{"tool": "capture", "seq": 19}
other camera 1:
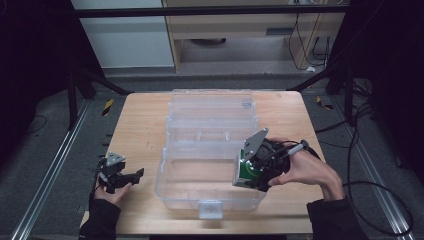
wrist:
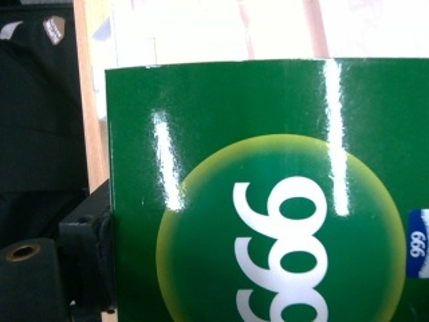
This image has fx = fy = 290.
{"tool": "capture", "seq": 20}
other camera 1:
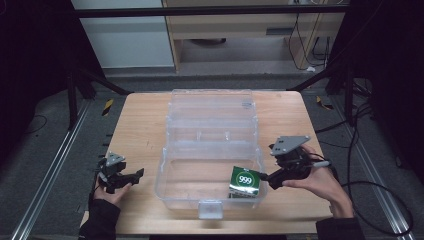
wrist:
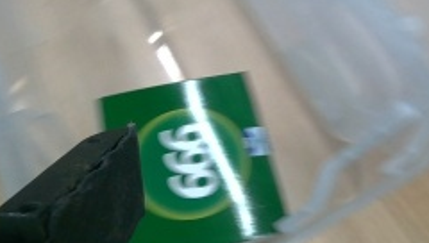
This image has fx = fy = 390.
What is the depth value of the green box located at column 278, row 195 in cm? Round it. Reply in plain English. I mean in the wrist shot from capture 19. The depth of the green box located at column 278, row 195 is 7 centimetres.
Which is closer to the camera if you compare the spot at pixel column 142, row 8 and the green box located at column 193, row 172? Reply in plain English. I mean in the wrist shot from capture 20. Of the spot at pixel column 142, row 8 and the green box located at column 193, row 172, the lower depth value goes to the green box located at column 193, row 172.
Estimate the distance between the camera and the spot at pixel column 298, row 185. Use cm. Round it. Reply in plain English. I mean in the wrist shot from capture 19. The spot at pixel column 298, row 185 sits 7 centimetres from the camera.
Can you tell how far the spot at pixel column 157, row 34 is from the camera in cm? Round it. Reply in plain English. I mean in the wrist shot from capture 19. By my estimate, the spot at pixel column 157, row 34 is 29 centimetres from the camera.
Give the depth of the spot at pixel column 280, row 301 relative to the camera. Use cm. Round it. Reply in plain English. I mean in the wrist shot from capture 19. From where the picture was taken, the spot at pixel column 280, row 301 is about 7 centimetres away.
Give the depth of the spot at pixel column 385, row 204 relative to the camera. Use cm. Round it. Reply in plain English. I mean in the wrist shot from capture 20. The z-distance from the camera to the spot at pixel column 385, row 204 is 25 centimetres.
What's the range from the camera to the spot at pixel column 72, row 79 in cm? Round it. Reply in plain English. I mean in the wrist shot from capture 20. Looking through the camera, the spot at pixel column 72, row 79 is about 30 centimetres away.
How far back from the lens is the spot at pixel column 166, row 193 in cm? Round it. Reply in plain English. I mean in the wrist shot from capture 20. The spot at pixel column 166, row 193 lies at roughly 22 centimetres from the camera.
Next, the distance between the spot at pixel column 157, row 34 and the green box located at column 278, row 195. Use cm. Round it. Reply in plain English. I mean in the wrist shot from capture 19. The distance separating the spot at pixel column 157, row 34 and the green box located at column 278, row 195 is roughly 27 centimetres.
